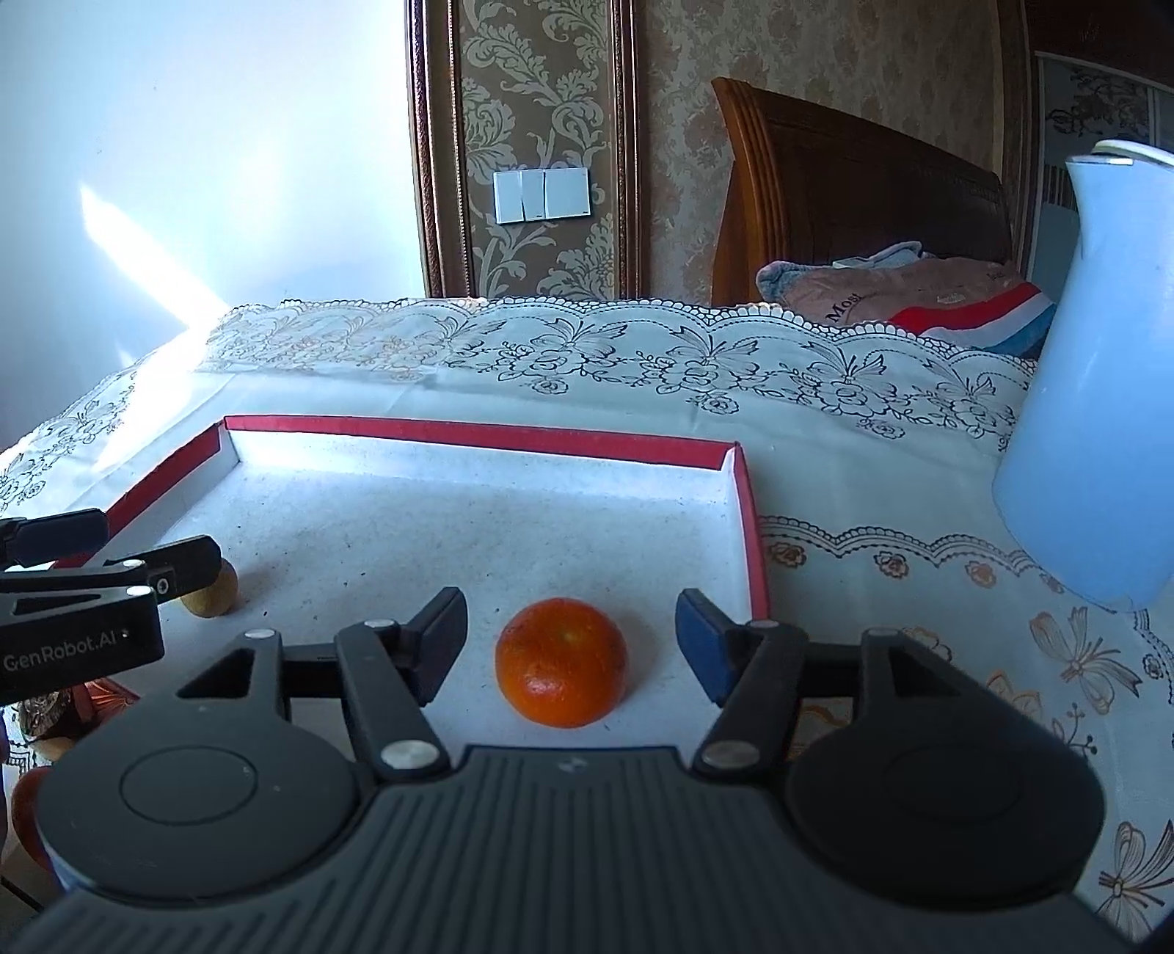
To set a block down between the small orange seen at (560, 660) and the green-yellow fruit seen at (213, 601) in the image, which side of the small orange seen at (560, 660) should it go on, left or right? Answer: left
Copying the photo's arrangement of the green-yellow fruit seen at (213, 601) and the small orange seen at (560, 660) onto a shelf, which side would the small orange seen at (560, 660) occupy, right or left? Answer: right
